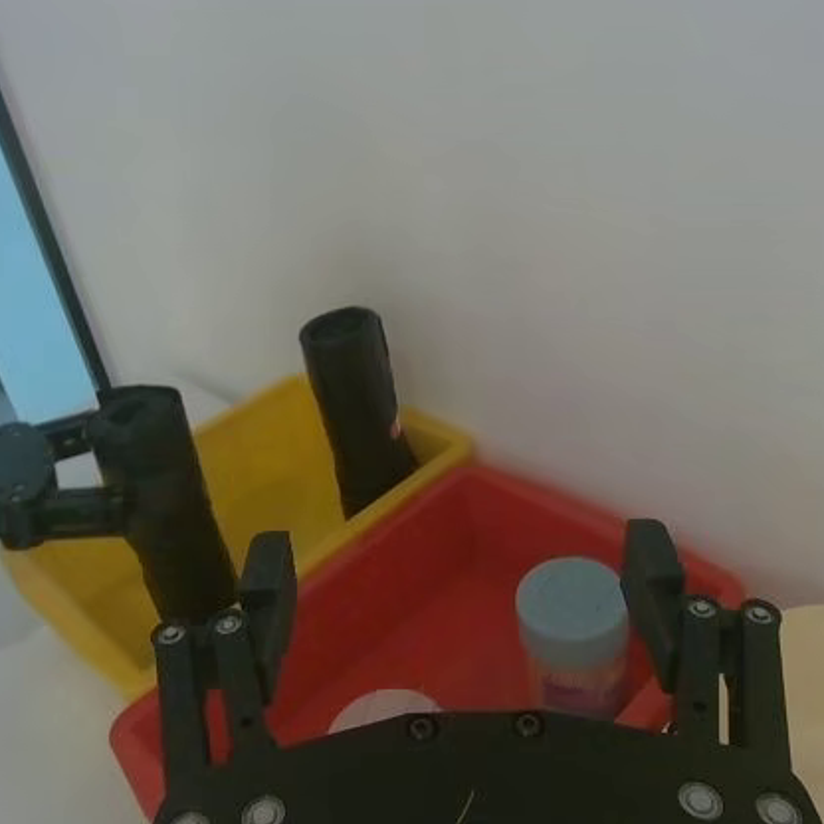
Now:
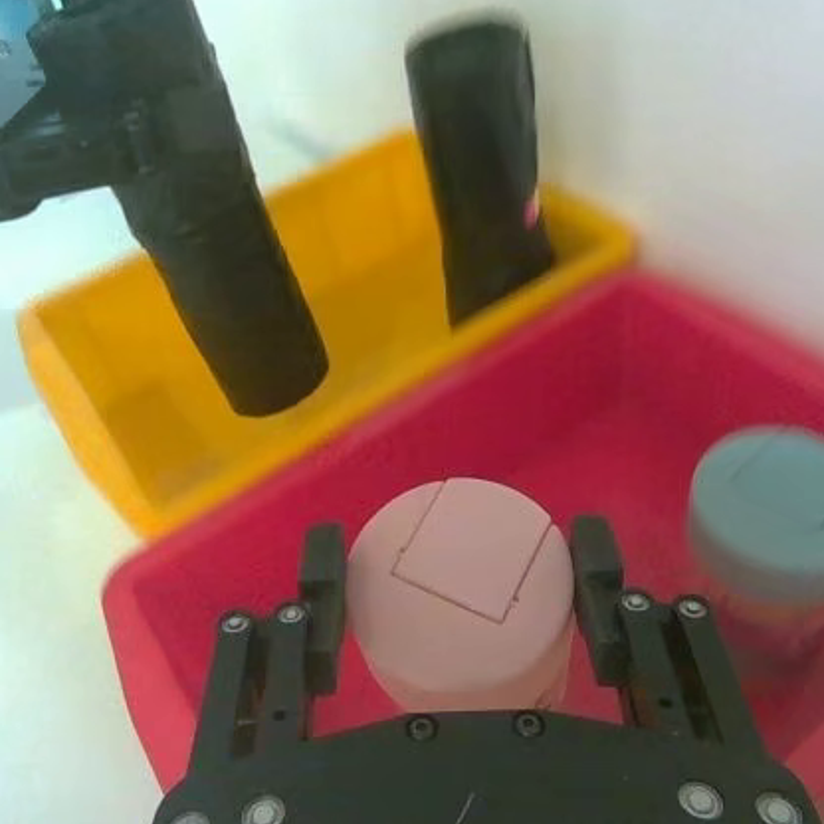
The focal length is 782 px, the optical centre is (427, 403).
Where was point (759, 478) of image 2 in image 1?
[558, 588]
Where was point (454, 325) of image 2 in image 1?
[348, 517]
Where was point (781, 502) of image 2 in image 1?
[572, 600]
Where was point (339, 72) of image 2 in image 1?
[237, 332]
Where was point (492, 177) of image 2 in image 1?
[366, 410]
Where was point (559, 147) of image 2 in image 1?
[411, 382]
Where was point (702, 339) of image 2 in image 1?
[522, 506]
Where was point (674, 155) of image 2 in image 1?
[487, 384]
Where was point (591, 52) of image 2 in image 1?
[423, 321]
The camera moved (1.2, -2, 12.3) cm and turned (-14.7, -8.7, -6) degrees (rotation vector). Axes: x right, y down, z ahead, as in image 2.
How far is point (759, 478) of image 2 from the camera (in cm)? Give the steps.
Match in image 1: (558, 588)
Lens distortion: small
Corrected for the turn = (558, 588) rotated by (14.7, 8.7, 6) degrees = (669, 406)
Shift in x = 669 - 759 = -90 px
Pixels from centre = 669 - 427 = 242 px
Depth = (focal length × move right - pixels from centre × move ahead) / shift = (782 × 1.2 - 242 × 12.3) / (-90) = (938.4 - 2976.6) / (-90) = -2038.2 / (-90) = 22.6 cm
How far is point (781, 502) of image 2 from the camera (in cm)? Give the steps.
Match in image 1: (572, 600)
Lens distortion: small
Corrected for the turn = (572, 600) rotated by (14.7, 8.7, 6) degrees = (681, 419)
Shift in x = 681 - 781 = -100 px
Pixels from centre = 681 - 427 = 254 px
Depth = (focal length × move right - pixels from centre × move ahead) / shift = (782 × 1.2 - 254 × 12.3) / (-100) = (938.4 - 3124.2) / (-100) = -2185.8 / (-100) = 21.9 cm
